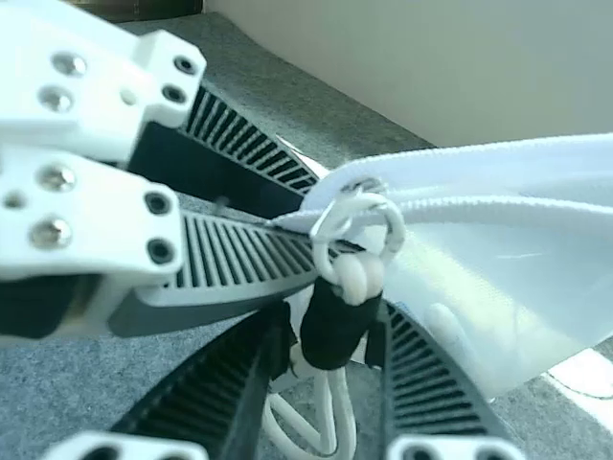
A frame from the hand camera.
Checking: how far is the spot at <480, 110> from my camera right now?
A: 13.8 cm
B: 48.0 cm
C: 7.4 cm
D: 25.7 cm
B
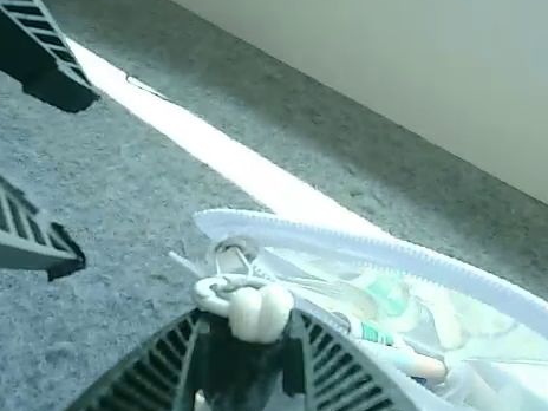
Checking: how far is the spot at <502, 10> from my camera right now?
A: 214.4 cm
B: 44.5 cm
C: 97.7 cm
B
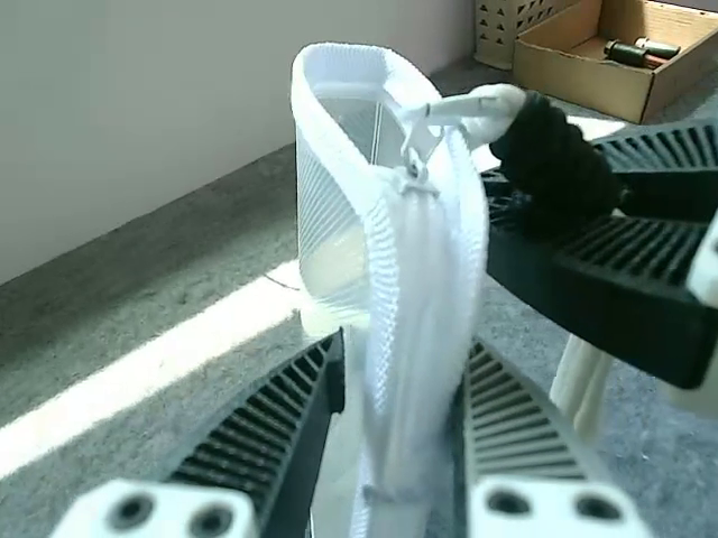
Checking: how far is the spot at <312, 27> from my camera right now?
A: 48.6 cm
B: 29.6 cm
A
